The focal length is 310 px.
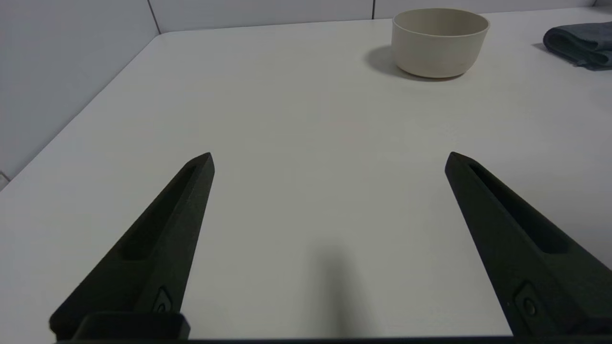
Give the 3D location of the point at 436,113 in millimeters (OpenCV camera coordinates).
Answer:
(144, -61, 331)

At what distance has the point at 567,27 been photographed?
41.9cm

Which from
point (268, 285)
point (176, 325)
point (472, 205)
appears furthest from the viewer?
point (268, 285)

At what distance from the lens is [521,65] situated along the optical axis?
0.404 m

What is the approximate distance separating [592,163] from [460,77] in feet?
0.574

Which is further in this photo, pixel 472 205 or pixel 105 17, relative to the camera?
pixel 105 17

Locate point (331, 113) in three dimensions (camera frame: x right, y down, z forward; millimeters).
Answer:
(31, -62, 343)

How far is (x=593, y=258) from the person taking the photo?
7.1 cm

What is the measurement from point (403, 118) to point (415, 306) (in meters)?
0.205

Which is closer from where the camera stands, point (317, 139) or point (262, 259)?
point (262, 259)

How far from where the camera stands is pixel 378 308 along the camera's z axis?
180mm

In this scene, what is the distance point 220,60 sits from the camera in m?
0.474

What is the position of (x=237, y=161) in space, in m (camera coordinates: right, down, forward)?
(-0.061, -0.008, 0.289)

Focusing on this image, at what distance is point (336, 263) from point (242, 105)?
0.234m

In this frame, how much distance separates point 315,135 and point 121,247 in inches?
9.86

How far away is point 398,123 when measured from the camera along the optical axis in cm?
32.1

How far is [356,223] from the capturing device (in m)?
0.227

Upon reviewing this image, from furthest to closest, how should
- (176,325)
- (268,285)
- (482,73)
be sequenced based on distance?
(482,73), (268,285), (176,325)

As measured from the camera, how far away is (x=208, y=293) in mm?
193

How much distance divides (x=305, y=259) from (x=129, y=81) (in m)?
0.385

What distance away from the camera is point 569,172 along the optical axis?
25.5cm

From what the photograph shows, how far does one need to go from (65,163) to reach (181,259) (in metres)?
0.295

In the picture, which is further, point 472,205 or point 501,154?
point 501,154
